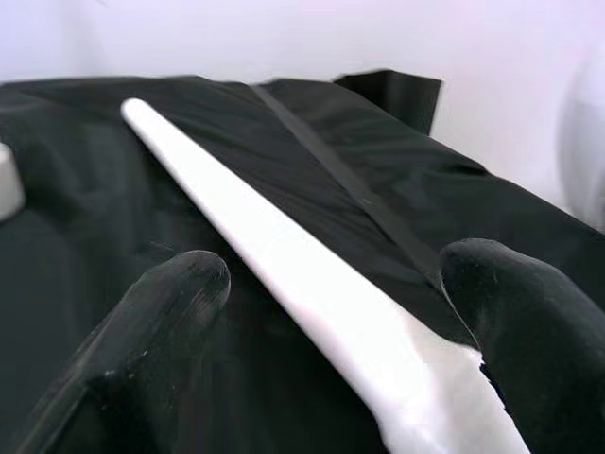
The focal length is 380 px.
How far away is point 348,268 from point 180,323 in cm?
10.2

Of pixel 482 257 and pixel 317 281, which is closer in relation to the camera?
pixel 482 257

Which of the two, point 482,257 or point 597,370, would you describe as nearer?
point 597,370

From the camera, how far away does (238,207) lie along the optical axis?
0.209 meters

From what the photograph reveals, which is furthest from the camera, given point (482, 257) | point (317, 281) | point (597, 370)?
point (317, 281)

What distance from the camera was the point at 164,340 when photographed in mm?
65

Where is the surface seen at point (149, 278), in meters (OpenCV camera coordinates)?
(-0.030, 0.012, 0.077)

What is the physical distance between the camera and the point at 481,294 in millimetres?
84

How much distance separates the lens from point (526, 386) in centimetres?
7.0

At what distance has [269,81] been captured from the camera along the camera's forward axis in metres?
0.501

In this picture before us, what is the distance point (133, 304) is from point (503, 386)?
7.3 centimetres

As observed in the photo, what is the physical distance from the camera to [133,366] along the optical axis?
0.188ft

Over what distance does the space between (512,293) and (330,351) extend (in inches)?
3.30

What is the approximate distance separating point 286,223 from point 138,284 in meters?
0.118

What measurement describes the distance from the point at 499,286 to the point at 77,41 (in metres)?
0.486

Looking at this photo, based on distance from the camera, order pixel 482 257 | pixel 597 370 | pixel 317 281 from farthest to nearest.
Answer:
pixel 317 281, pixel 482 257, pixel 597 370

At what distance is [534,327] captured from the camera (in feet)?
0.220

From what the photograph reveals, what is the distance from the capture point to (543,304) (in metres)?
0.066

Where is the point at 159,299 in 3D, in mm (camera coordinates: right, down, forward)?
(-26, 14, 69)

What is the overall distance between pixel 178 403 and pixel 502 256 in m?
0.071

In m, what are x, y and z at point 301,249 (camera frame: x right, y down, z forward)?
(0.000, 0.013, 0.177)

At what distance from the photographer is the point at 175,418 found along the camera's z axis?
0.069 metres
